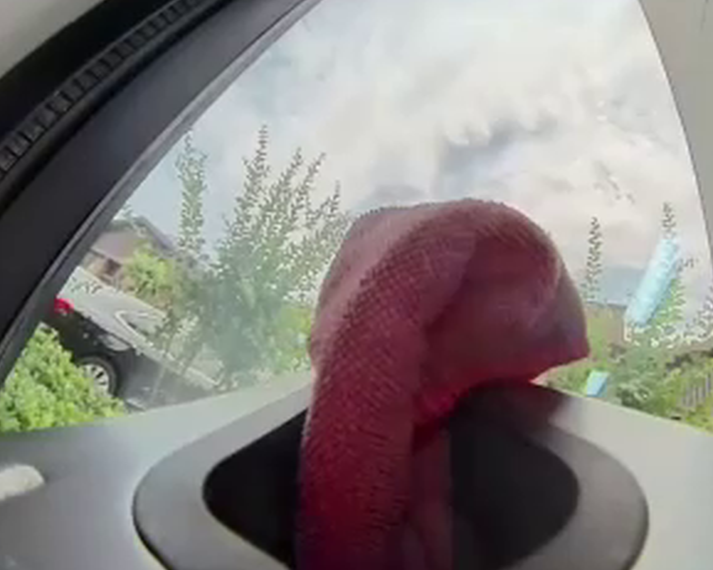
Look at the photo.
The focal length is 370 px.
Query: Which is nearer in depth, the red cloth at <410, 410> or pixel <166, 18>?
Result: the red cloth at <410, 410>
Query: How far away does pixel <598, 410> sit from the point where this was shot (millimeters)? No need to be exact.
Result: about 71 millimetres
Query: How far is pixel <514, 435> from where the picture was taken (millimeters)? No need to be exact.
Result: about 72 millimetres
